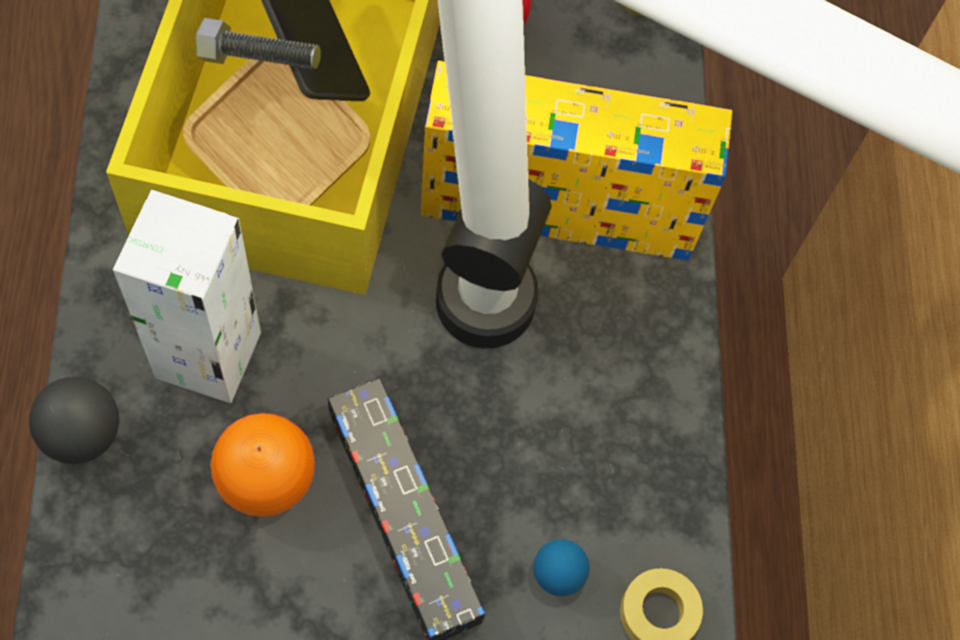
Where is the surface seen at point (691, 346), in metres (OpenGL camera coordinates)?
(0.175, -0.022, -1.224)

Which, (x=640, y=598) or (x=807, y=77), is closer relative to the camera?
(x=807, y=77)

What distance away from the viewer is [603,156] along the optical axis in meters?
1.120

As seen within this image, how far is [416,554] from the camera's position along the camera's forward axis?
1.105 meters

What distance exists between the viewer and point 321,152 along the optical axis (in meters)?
1.237

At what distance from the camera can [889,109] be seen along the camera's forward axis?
2.511 feet

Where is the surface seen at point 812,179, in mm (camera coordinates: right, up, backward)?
(463, 196, -2064)

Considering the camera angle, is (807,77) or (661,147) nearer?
(807,77)

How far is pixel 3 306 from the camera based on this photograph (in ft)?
6.283

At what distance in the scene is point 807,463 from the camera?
72.69 inches

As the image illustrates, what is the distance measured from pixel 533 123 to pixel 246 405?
318mm

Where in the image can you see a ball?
(561, 567)

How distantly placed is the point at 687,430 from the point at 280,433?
0.329 metres

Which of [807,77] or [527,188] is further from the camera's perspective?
[527,188]

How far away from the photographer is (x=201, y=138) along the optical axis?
48.45 inches

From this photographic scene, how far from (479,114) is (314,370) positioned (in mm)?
349

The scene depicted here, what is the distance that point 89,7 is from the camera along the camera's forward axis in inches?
82.78

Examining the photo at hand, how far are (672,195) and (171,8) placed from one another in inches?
16.72
